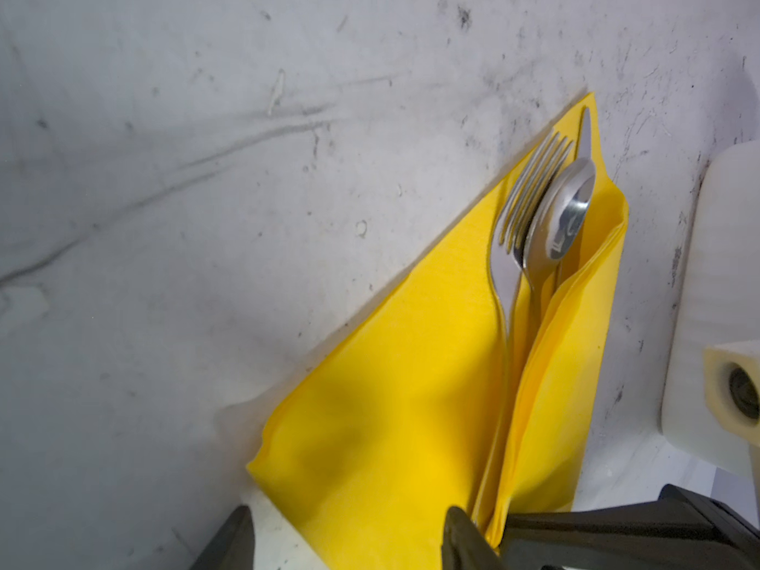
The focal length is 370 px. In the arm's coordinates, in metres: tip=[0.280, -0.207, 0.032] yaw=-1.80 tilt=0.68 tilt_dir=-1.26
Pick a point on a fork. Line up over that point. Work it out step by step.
Fork: at (518, 211)
Going straight down, the gripper lands at: (317, 501)
Gap right in the image ≈ 0.084 m
Gap up in the image ≈ 0.080 m
Image right, in the arm's axes = (cos(yaw), sin(yaw)) = (cos(-1.80), sin(-1.80)) = (-0.227, -0.974)
Image up, in the arm's axes = (-sin(yaw), cos(yaw)) = (0.974, -0.227)
Move = gap right × image right + gap up × image up = 0.084 × (-0.227, -0.974) + 0.080 × (0.974, -0.227) = (0.059, -0.100) m
Target = tip + move = (0.280, -0.207) + (0.059, -0.100) = (0.339, -0.307) m
Length of the move = √(0.059² + (-0.100)²) = 0.116 m
Already lined up (within 0.02 m)? 0.116 ≥ 0.02, so no
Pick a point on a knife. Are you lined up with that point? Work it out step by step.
Knife: at (585, 128)
Going straight down, the gripper lands at: (317, 501)
Gap right in the image ≈ 0.133 m
Gap up in the image ≈ 0.117 m
Image right, in the arm's axes = (cos(yaw), sin(yaw)) = (cos(-1.80), sin(-1.80)) = (-0.227, -0.974)
Image up, in the arm's axes = (-sin(yaw), cos(yaw)) = (0.974, -0.227)
Move = gap right × image right + gap up × image up = 0.133 × (-0.227, -0.974) + 0.117 × (0.974, -0.227) = (0.084, -0.156) m
Target = tip + move = (0.280, -0.207) + (0.084, -0.156) = (0.364, -0.363) m
Length of the move = √(0.084² + (-0.156)²) = 0.177 m
Lined up (within 0.02 m)? 0.177 ≥ 0.02, so no
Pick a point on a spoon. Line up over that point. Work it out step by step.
Spoon: at (562, 217)
Going straight down, the gripper lands at: (317, 501)
Gap right in the image ≈ 0.102 m
Gap up in the image ≈ 0.079 m
Image right, in the arm's axes = (cos(yaw), sin(yaw)) = (cos(-1.80), sin(-1.80)) = (-0.227, -0.974)
Image up, in the arm's axes = (-sin(yaw), cos(yaw)) = (0.974, -0.227)
Move = gap right × image right + gap up × image up = 0.102 × (-0.227, -0.974) + 0.079 × (0.974, -0.227) = (0.054, -0.117) m
Target = tip + move = (0.280, -0.207) + (0.054, -0.117) = (0.334, -0.324) m
Length of the move = √(0.054² + (-0.117)²) = 0.129 m
Already lined up (within 0.02 m)? 0.129 ≥ 0.02, so no
